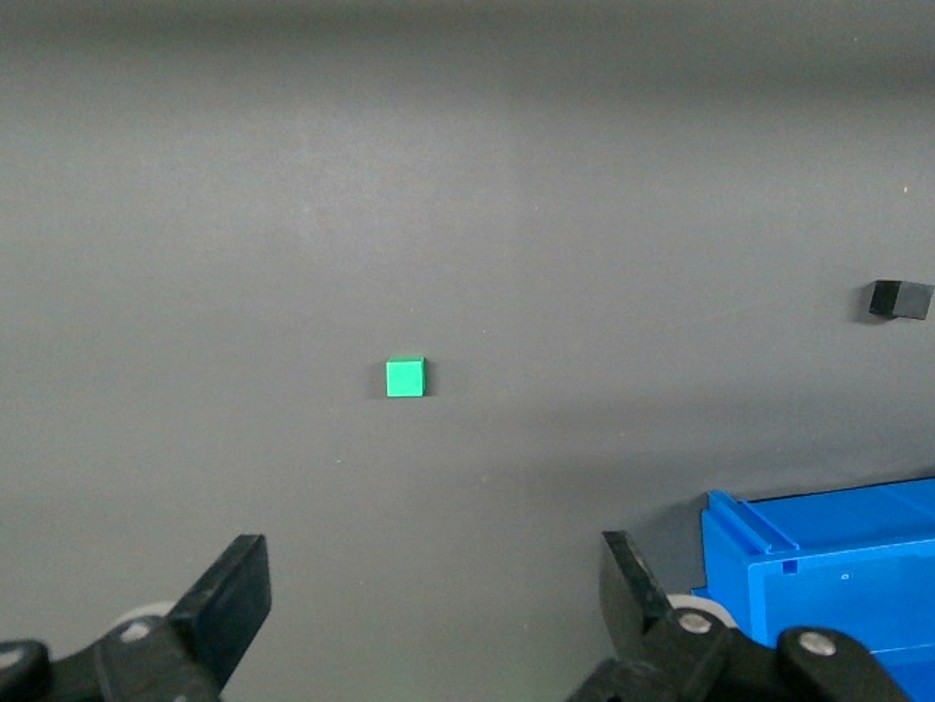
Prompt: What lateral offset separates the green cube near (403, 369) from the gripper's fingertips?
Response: 5.9 cm left

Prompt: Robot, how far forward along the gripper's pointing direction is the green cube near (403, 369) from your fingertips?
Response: 40.8 cm

